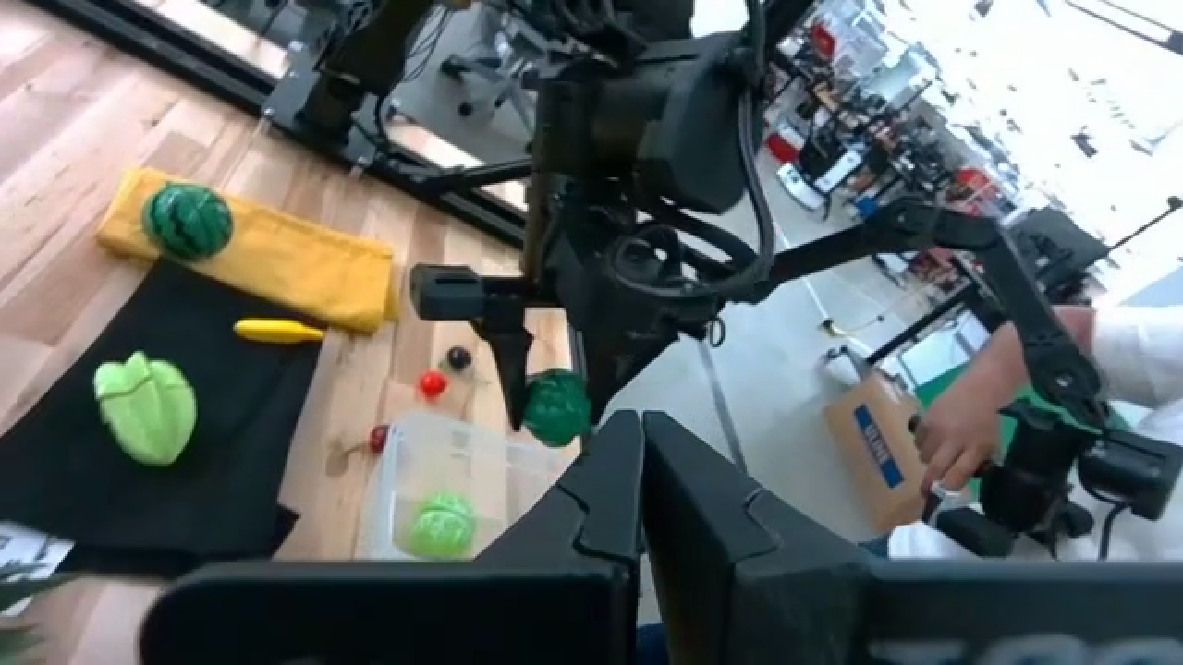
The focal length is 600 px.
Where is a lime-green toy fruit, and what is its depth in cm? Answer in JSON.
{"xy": [145, 398], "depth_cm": 37.9}
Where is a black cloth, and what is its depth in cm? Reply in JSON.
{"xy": [191, 508], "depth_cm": 37.8}
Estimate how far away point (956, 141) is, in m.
4.28
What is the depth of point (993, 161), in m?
4.10
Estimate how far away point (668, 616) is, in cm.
8.4
